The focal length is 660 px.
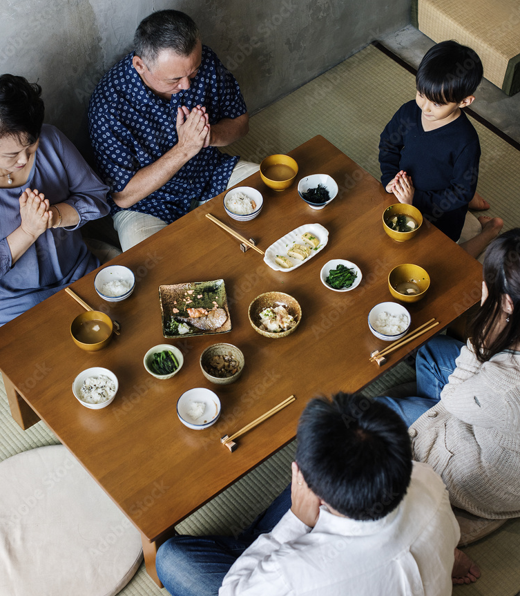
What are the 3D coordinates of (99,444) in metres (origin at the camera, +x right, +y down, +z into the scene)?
(-0.47, 0.43, 1.95)

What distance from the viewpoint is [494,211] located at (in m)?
3.53

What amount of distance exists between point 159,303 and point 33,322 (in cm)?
42

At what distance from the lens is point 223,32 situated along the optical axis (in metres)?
3.29

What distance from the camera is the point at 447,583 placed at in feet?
5.28

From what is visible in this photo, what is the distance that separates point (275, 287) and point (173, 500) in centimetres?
80

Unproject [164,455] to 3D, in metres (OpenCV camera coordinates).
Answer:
(-0.28, 0.46, 1.94)

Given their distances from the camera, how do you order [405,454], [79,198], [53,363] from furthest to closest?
1. [79,198]
2. [53,363]
3. [405,454]

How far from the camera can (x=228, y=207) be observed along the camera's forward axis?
248cm

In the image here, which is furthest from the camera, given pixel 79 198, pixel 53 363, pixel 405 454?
pixel 79 198

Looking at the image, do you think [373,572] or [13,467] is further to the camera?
[13,467]

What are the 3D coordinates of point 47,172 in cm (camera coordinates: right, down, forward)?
(-79, -46, 245)

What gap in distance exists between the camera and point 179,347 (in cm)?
216

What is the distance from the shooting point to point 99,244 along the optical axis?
3.00m

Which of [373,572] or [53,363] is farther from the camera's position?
[53,363]

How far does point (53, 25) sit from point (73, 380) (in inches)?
56.2

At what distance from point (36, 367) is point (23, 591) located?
2.73 ft

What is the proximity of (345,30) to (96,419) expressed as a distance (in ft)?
9.67

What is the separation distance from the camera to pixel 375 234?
2451 mm

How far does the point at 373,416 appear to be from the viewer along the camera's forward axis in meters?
1.43

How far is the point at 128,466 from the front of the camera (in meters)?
1.91

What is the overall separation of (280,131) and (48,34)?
157 centimetres
